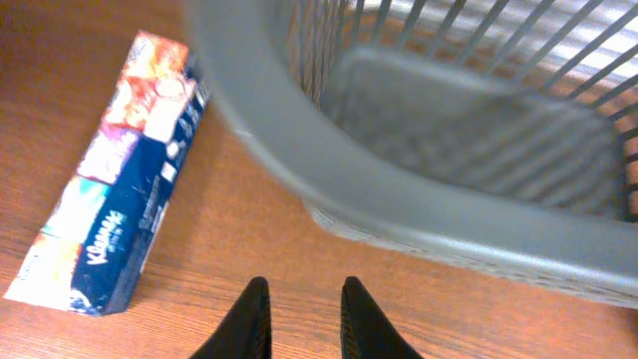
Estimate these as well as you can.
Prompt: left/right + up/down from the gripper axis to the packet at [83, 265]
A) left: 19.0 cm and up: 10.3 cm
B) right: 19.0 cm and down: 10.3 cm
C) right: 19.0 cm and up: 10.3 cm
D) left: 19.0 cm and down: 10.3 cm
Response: D) left: 19.0 cm and down: 10.3 cm

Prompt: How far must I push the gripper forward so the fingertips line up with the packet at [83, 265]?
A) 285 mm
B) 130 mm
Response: B) 130 mm

